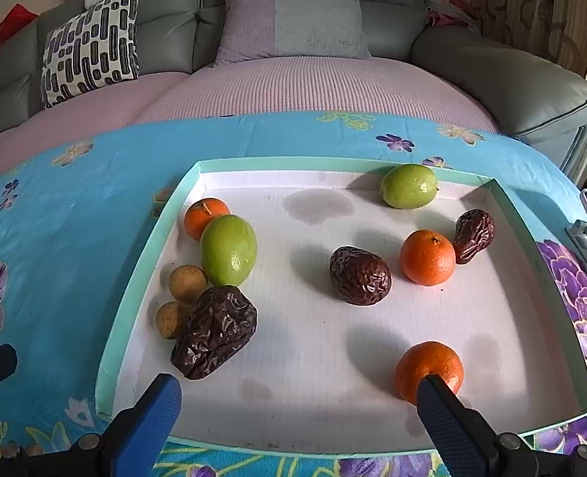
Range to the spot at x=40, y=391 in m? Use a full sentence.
From the lens, the spot at x=40, y=391 is about 0.14 meters away.

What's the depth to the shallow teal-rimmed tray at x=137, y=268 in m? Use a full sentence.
From where the picture was taken, the shallow teal-rimmed tray at x=137, y=268 is about 0.18 meters away.

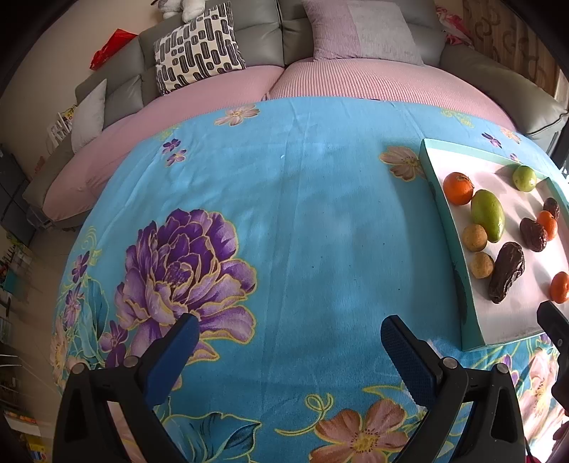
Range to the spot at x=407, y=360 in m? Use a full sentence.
From the lens, the spot at x=407, y=360 is about 0.07 meters away.

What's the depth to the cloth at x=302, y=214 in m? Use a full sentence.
From where the picture was taken, the cloth at x=302, y=214 is about 0.20 meters away.

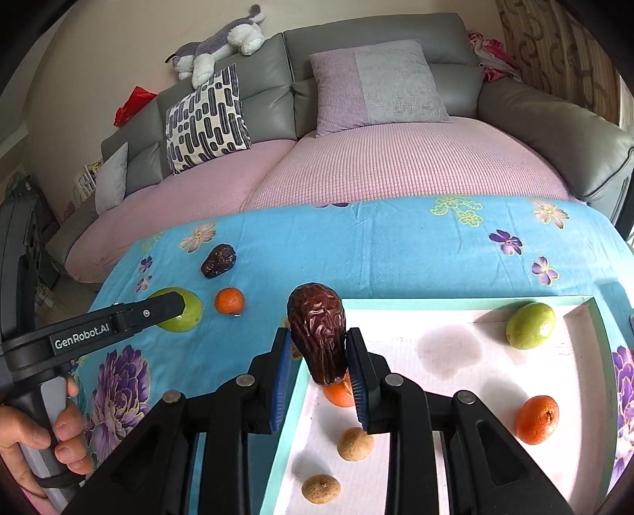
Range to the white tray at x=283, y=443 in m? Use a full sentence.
From the lens, the white tray at x=283, y=443 is about 0.14 meters away.

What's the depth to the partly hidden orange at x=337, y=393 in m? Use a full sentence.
From where the picture was taken, the partly hidden orange at x=337, y=393 is about 0.16 meters away.

